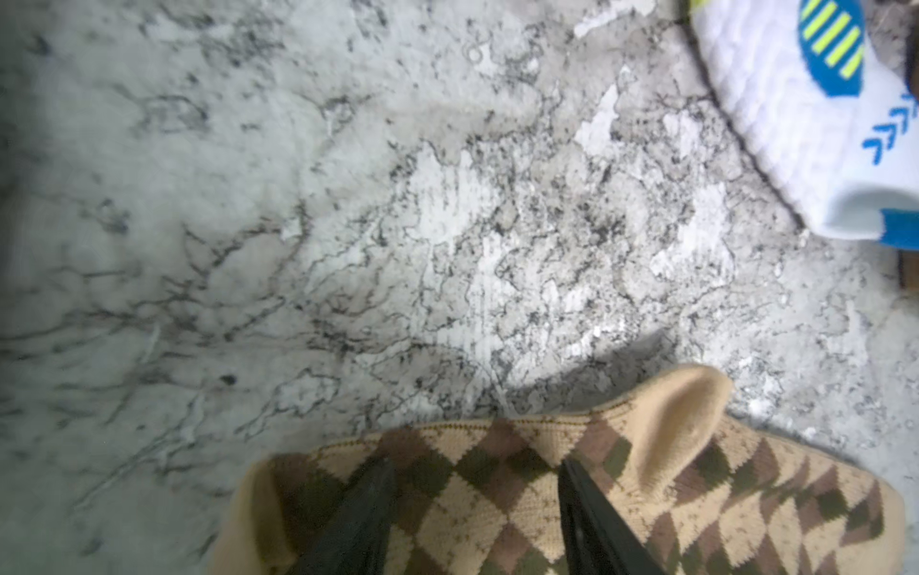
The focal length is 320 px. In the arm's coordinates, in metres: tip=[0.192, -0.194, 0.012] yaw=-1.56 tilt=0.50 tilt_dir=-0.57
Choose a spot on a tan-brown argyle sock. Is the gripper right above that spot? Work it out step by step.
Tan-brown argyle sock: pixel (498, 498)
Spot straight below the gripper: (470, 475)
Error right in the picture ≈ 0.009 m
Error up in the picture ≈ -0.008 m
Picture right, in the arm's axes = (cos(yaw), sin(yaw)) = (cos(-1.56), sin(-1.56)) = (0.011, -1.000)
Picture up, in the arm's axes = (-sin(yaw), cos(yaw)) = (1.000, 0.011)
Move = error right × picture right + error up × picture up = 0.009 × (0.011, -1.000) + (-0.008) × (1.000, 0.011) = (-0.008, -0.009) m
Target = tip + move = (0.192, -0.194) + (-0.008, -0.009) = (0.184, -0.203) m
Length of the move = √((-0.008)² + (-0.009)²) = 0.012 m
Lined up (within 0.02 m)? 0.012 < 0.02, so yes
